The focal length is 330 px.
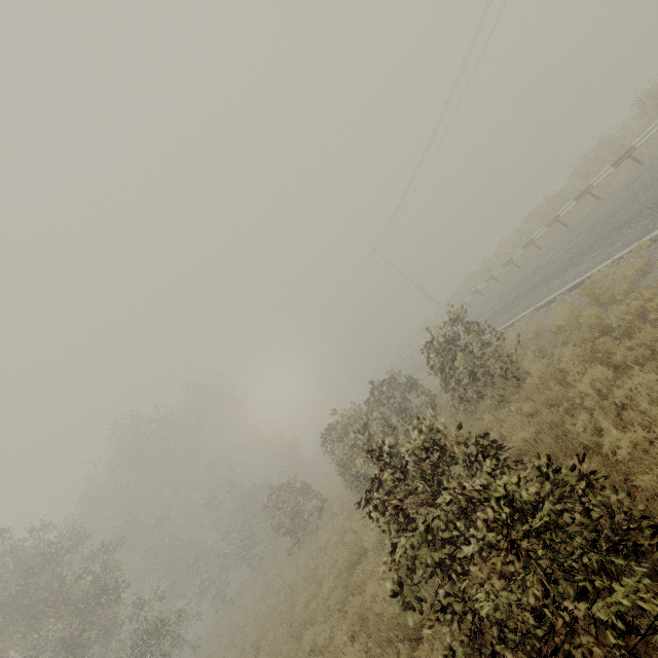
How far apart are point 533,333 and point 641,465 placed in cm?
662

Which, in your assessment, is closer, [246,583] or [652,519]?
[652,519]

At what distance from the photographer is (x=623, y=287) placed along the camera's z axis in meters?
7.65

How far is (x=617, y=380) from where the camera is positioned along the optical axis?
19.5 ft

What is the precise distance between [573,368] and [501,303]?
11.4 metres

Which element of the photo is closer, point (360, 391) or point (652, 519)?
point (652, 519)

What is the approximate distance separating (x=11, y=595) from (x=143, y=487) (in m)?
18.6

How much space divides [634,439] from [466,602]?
10.5 feet

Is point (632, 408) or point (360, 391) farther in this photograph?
point (360, 391)

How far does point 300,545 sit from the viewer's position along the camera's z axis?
1866cm

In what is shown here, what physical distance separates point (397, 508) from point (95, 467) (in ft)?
109

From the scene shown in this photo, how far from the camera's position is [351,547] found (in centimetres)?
1067

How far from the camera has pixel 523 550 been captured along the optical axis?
2736 mm

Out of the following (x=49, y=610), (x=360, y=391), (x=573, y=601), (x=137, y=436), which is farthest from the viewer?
(x=360, y=391)

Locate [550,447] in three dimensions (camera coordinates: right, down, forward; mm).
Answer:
(3883, 2081, 5766)

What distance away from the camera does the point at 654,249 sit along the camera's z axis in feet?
27.1

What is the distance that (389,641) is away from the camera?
248 inches

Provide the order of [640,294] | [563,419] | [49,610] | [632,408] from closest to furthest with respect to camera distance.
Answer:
[632,408] → [563,419] → [640,294] → [49,610]

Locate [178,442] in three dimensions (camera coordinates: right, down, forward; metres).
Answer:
(-13.55, 10.22, 29.59)

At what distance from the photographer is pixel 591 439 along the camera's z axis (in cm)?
557

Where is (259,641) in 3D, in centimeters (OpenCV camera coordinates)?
(-275, 1237, 1304)
